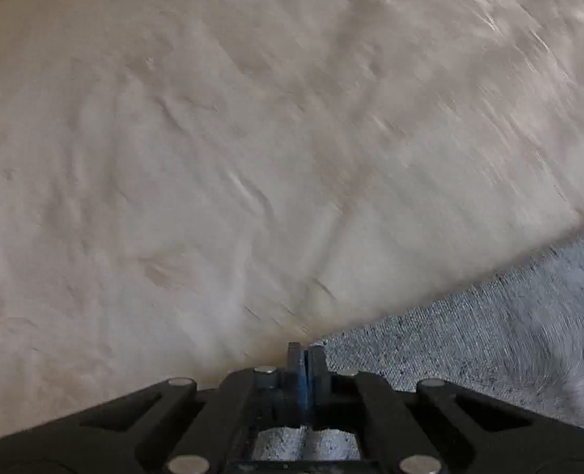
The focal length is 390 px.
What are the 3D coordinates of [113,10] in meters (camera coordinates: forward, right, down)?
(0.326, -0.183, -0.233)

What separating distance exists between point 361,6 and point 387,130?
9.7cm

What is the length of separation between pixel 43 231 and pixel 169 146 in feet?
0.418

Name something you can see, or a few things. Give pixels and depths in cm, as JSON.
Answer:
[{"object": "bedspread", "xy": [189, 147], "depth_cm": 22.1}, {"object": "pants", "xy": [561, 332], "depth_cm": 12.9}]

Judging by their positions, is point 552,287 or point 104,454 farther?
point 552,287

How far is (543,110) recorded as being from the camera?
15.5 centimetres

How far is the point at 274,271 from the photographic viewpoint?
180 millimetres

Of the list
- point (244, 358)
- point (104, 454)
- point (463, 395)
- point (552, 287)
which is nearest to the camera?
point (104, 454)

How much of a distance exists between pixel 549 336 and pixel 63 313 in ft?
0.891

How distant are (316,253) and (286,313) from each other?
0.096 ft

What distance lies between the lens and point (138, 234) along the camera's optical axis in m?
0.217

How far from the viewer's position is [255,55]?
8.94 inches

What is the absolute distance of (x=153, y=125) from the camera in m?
0.240

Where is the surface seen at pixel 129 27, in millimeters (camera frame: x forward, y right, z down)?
(299, -147, -190)

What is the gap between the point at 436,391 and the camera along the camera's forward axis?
8.3cm

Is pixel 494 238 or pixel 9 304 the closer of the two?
pixel 494 238

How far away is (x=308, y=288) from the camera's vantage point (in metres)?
0.172

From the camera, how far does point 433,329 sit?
0.149 m
